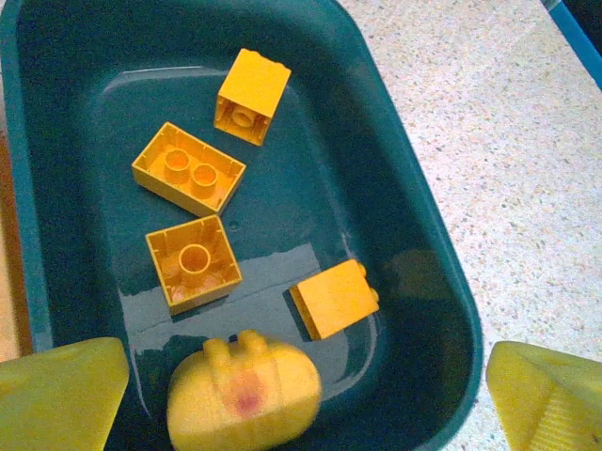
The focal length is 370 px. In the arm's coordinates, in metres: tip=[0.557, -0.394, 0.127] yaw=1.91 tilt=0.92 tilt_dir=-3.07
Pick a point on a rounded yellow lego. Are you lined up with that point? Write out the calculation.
Rounded yellow lego: at (245, 395)
Spot straight below the gripper: (252, 366)
Gap right in the picture ~ -0.002 m
Gap up in the picture ~ -0.011 m
Picture right, in the arm's axes = (cos(yaw), sin(yaw)) = (cos(1.91), sin(1.91)) = (-0.333, 0.943)
Picture up, in the arm's axes = (-sin(yaw), cos(yaw)) = (-0.943, -0.333)
Move = gap right * picture right + gap up * picture up = -0.002 * (-0.333, 0.943) + (-0.011) * (-0.943, -0.333) = (0.011, 0.002) m
New position = tip + move = (0.557, -0.394) + (0.011, 0.002) = (0.568, -0.392) m
Length of the move = sqrt(0.011**2 + 0.002**2) = 0.011 m
Lined up (within 0.02 m)? 0.011 < 0.02, so yes
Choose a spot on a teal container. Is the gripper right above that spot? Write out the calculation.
Teal container: at (442, 282)
Spot straight below the gripper: (252, 366)
Gap right in the picture ~ 0.082 m
Gap up in the picture ~ 0.038 m
Picture right, in the arm's axes = (cos(yaw), sin(yaw)) = (cos(1.91), sin(1.91)) = (-0.333, 0.943)
Picture up, in the arm's axes = (-sin(yaw), cos(yaw)) = (-0.943, -0.333)
Move = gap right * picture right + gap up * picture up = 0.082 * (-0.333, 0.943) + 0.038 * (-0.943, -0.333) = (-0.063, 0.065) m
New position = tip + move = (0.557, -0.394) + (-0.063, 0.065) = (0.494, -0.329) m
Length of the move = sqrt((-0.063)**2 + 0.065**2) = 0.091 m
Lined up (within 0.02 m)? 0.091 >= 0.02, so no
